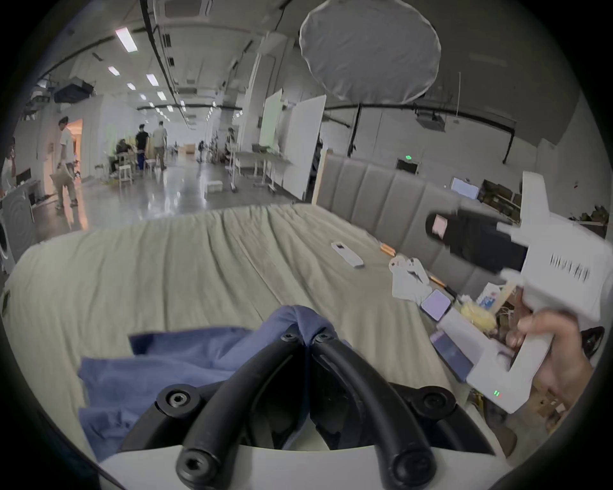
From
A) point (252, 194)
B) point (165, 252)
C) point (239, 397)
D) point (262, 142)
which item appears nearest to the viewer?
point (239, 397)

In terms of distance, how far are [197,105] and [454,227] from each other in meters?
7.711

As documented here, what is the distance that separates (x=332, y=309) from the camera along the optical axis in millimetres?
412

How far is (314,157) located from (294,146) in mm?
724

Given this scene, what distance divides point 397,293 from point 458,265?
0.307 metres

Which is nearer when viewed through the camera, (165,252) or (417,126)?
(165,252)

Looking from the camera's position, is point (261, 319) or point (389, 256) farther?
point (389, 256)

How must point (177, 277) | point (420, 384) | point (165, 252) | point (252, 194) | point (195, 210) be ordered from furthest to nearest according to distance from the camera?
1. point (252, 194)
2. point (195, 210)
3. point (165, 252)
4. point (177, 277)
5. point (420, 384)

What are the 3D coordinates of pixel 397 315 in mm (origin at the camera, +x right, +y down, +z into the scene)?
(242, 187, 421)

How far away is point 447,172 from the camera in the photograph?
4.805m

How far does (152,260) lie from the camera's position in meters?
0.411

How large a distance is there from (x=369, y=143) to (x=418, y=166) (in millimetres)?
2715

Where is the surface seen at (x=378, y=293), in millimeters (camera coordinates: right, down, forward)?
(209, 141, 492)

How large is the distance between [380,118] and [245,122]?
5866mm

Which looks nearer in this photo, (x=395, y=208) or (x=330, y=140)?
(x=395, y=208)

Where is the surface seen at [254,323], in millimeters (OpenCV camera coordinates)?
(-105, 158, 338)

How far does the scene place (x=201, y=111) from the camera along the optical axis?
15.217 ft

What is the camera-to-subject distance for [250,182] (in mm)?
3862

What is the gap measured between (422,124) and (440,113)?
0.902 m

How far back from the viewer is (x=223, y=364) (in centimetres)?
23.0

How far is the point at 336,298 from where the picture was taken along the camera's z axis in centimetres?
45.1

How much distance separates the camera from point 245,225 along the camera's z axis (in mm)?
728

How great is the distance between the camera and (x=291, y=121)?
301.2 cm
